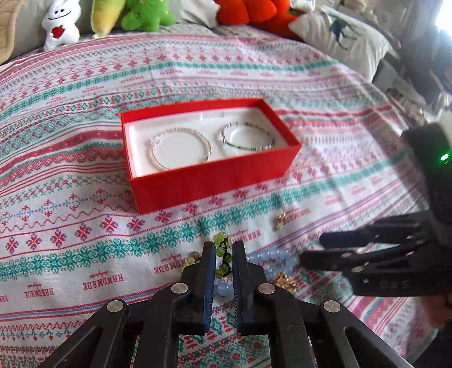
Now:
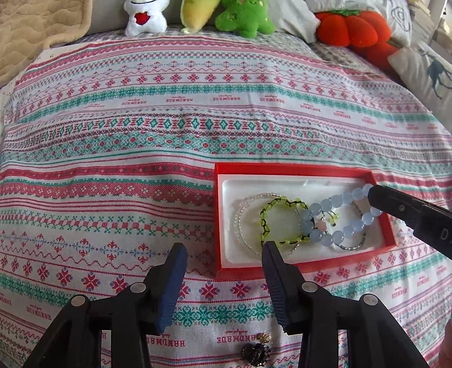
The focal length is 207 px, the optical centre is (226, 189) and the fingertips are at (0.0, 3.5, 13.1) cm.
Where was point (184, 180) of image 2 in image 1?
[101, 142]
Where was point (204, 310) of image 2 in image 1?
[135, 242]
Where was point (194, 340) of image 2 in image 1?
[131, 273]
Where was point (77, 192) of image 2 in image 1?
[16, 175]
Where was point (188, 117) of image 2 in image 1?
[100, 97]
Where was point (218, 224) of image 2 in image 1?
[127, 156]
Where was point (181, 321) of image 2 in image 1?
[114, 253]
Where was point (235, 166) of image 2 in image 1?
[138, 113]
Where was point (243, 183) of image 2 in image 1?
[148, 126]
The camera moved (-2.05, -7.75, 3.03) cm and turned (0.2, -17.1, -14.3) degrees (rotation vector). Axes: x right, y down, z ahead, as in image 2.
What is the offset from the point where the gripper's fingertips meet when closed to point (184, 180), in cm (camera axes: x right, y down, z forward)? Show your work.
Match in image 1: (101, 142)
Lens distortion: too large to triangulate
Estimated depth ≈ 22.5 cm
Right of the camera = (x - centre x) × depth / focal length = (184 - 226) × 22.5 / 207 = -4.6 cm
Down from the camera = (y - centre y) × depth / focal length = (180 - 189) × 22.5 / 207 = -1.0 cm
Offset = (right, down, depth) - fingertips = (-4.6, -1.0, 22.5) - (0.0, 3.5, 13.1) = (-4.6, -4.5, 9.4) cm
Would the fingertips close on that exact spot? no
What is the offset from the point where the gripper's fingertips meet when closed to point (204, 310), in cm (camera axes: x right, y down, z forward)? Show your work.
Match in image 1: (135, 242)
Lens distortion: too large to triangulate
Estimated depth ≈ 16.9 cm
Right of the camera ≈ -2.0 cm
Down from the camera ≈ 11.2 cm
Offset = (right, down, depth) - fingertips = (-2.0, 11.2, 16.9) - (0.0, 3.5, 13.1) = (-2.0, 7.7, 3.8) cm
Would the fingertips close on that exact spot? no
